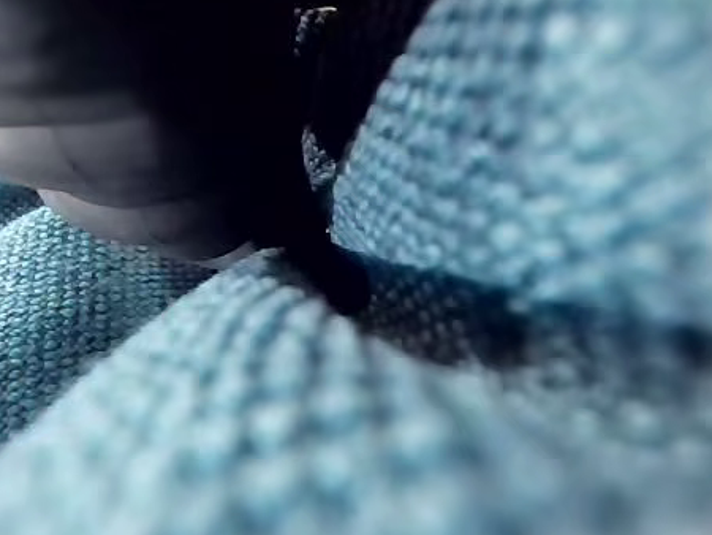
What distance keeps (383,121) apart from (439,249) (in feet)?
0.054

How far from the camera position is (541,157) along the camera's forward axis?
42mm

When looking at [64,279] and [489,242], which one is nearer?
[489,242]

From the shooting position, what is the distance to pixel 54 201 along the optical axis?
0.057m

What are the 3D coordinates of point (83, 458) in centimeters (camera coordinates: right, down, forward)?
(-2.1, 1.5, 3.5)

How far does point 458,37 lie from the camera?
4.7 centimetres

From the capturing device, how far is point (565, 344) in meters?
0.043

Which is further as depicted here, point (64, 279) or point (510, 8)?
point (64, 279)

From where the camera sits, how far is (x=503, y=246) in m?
0.045

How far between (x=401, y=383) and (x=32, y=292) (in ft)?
0.202

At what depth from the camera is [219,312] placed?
4.8 centimetres

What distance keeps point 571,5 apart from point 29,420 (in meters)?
0.074

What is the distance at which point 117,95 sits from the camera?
0.042 metres

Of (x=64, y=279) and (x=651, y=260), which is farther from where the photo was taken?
(x=64, y=279)

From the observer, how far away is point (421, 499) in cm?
3.4

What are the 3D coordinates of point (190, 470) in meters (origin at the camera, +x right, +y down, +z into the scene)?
(-0.012, 0.015, 0.035)

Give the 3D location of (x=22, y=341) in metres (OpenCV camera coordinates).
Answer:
(-0.048, 0.011, 0.063)

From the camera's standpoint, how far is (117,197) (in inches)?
2.09

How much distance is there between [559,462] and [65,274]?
73 millimetres
